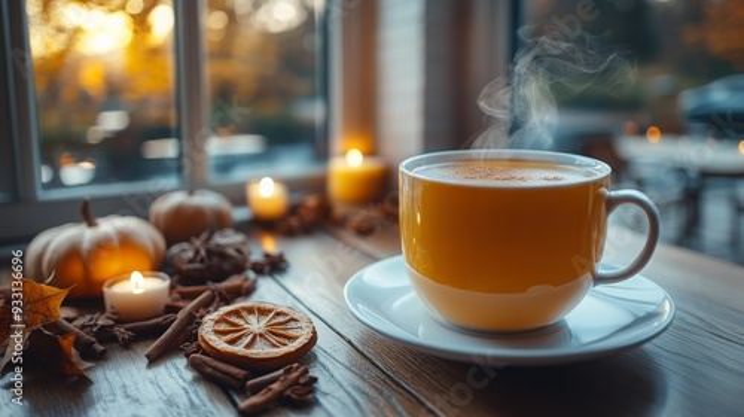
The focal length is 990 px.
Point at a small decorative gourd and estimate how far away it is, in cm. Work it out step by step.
Position in the image: (94, 252)
Edge pixels: (26, 264), (164, 240)
Span in pixels = √((164 − 26)² + (264 − 240)²) = 140 px
Actual span ≈ 8.5 cm
Distance from the camera = focal length × actual span / span in pixels = 990 × 8.5 / 140 = 60.1 cm
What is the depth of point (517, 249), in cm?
46.0
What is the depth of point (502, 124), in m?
0.819
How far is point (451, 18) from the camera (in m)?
0.809
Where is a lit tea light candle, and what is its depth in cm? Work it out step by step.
Position in the image: (137, 295)
Edge pixels: (103, 298), (168, 291)
Span in pixels = √((168 − 103)² + (298 − 291)²) = 65 px
Actual span ≈ 3.7 cm
Distance from the camera = focal length × actual span / span in pixels = 990 × 3.7 / 65 = 56.4 cm
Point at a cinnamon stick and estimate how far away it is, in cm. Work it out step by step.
Position in the image: (225, 286)
Edge pixels: (173, 292), (255, 283)
Span in pixels = √((255 − 173)² + (292 − 283)²) = 82 px
Actual span ≈ 4.9 cm
Distance from the camera = focal length × actual span / span in pixels = 990 × 4.9 / 82 = 59.2 cm
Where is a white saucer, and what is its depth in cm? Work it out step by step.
Position in the image: (523, 349)
Edge pixels: (353, 313), (665, 328)
Span in pixels = √((665 − 353)² + (328 − 313)²) = 312 px
Actual span ≈ 15.4 cm
Distance from the camera = focal length × actual span / span in pixels = 990 × 15.4 / 312 = 48.9 cm
